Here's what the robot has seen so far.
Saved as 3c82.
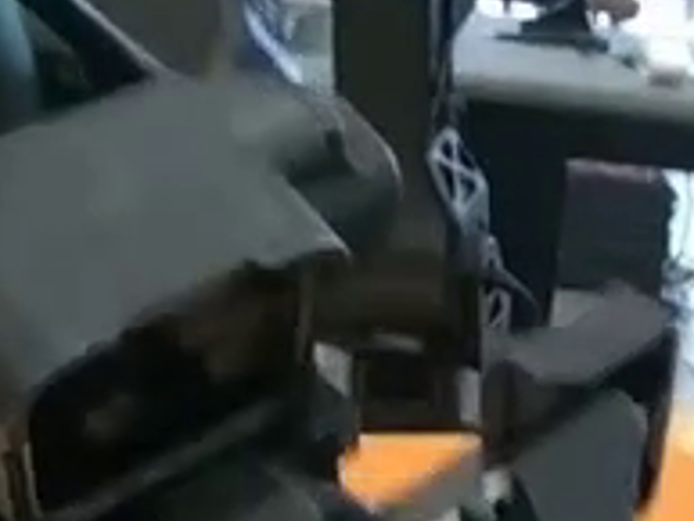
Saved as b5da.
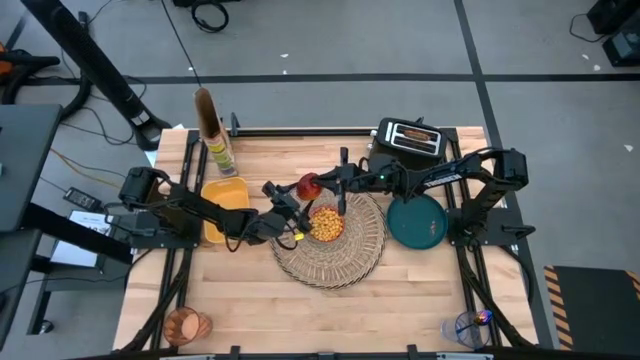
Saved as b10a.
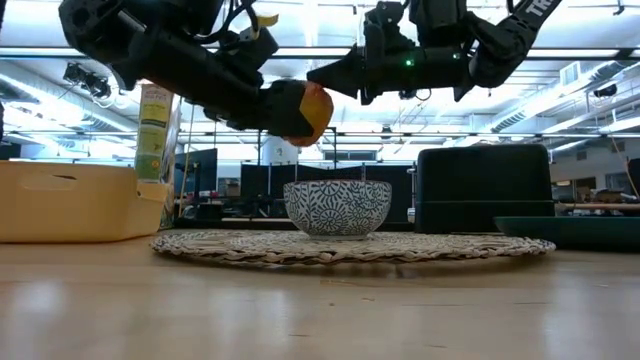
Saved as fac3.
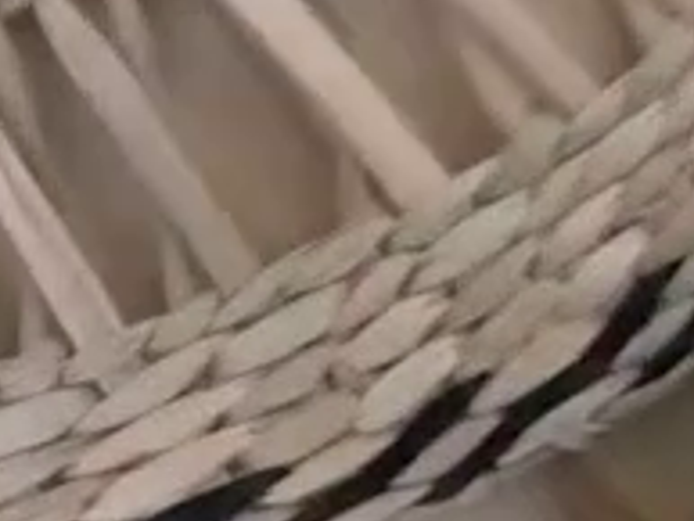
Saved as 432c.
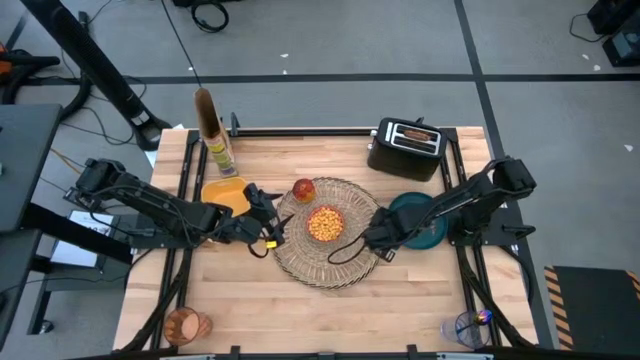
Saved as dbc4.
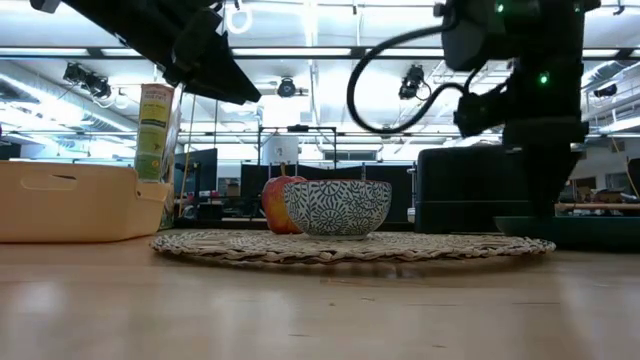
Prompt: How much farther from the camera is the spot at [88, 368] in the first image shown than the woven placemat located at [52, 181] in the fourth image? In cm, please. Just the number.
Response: 2.9

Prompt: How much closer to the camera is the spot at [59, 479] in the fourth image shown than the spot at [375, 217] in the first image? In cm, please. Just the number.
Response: 5.0

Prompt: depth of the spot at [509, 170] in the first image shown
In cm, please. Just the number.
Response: 97.5

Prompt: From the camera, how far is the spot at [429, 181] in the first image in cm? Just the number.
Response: 48.2

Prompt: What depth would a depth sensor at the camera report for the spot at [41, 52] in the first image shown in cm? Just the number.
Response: 21.7

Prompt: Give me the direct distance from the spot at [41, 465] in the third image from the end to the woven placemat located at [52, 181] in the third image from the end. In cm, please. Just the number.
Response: 2.8

